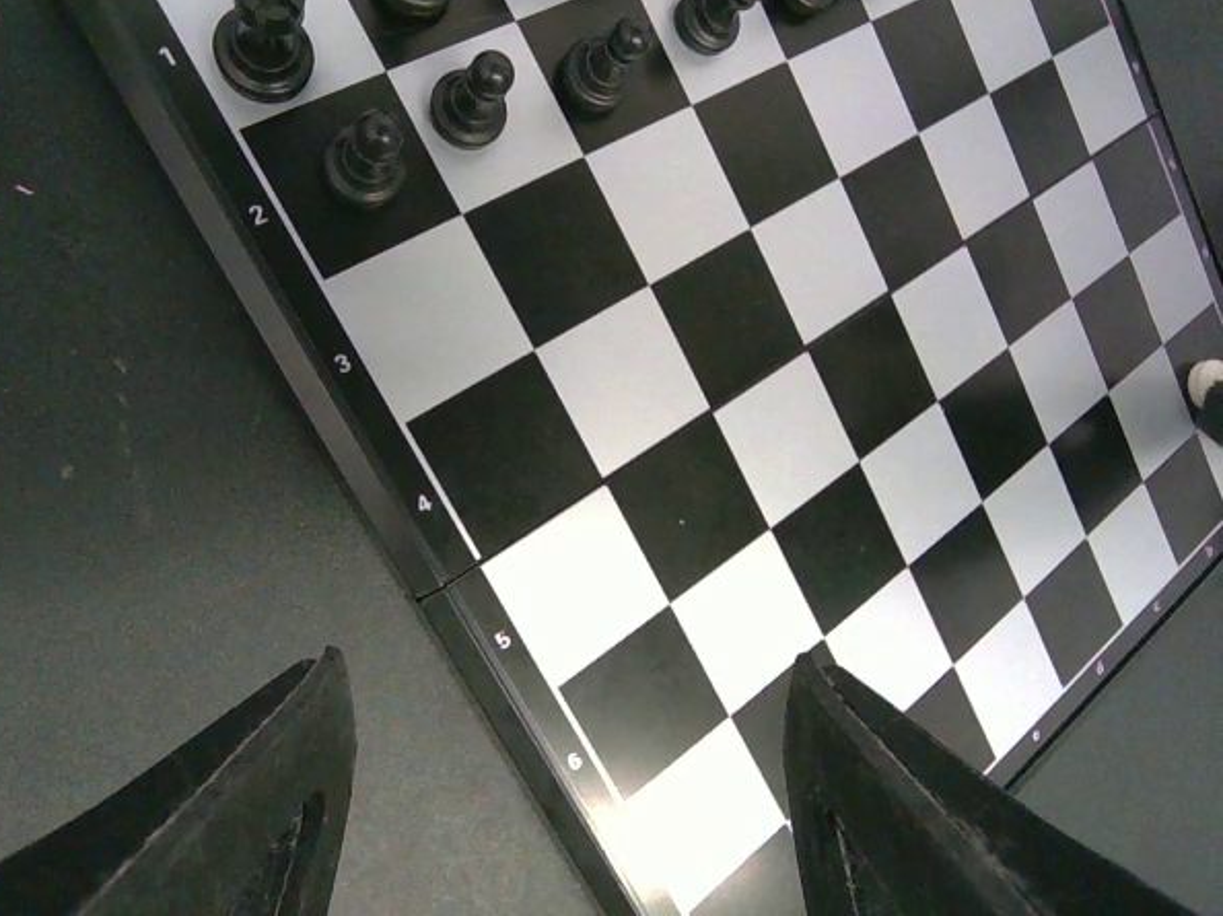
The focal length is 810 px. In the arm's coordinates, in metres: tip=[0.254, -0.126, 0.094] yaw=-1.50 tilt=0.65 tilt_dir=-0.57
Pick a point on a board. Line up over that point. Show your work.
Board: at (754, 369)
Where the gripper would land: (424, 613)
Gap right in the image ≈ 0.078 m
Gap up in the image ≈ 0.053 m
Image right, in the arm's axes = (cos(yaw), sin(yaw)) = (cos(-1.50), sin(-1.50)) = (0.071, -0.997)
Image up, in the arm's axes = (-sin(yaw), cos(yaw)) = (0.997, 0.071)
Move = gap right * image right + gap up * image up = 0.078 * (0.071, -0.997) + 0.053 * (0.997, 0.071) = (0.058, -0.074) m
Goal = tip + move = (0.254, -0.126) + (0.058, -0.074) = (0.312, -0.200) m
Distance to move = sqrt(0.058^2 + (-0.074)^2) = 0.094 m
Lined up already (within 0.02 m)? 0.094 >= 0.02, so no
